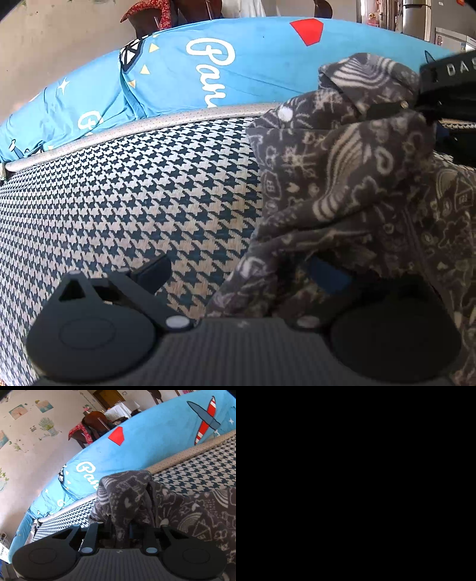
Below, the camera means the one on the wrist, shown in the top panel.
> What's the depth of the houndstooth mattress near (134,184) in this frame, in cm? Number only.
26.7
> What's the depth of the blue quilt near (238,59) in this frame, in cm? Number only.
31.0
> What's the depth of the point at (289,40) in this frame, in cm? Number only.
28.6
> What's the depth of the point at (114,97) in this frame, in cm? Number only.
34.3
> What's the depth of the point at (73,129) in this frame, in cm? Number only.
37.4
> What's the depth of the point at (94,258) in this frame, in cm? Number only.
20.3
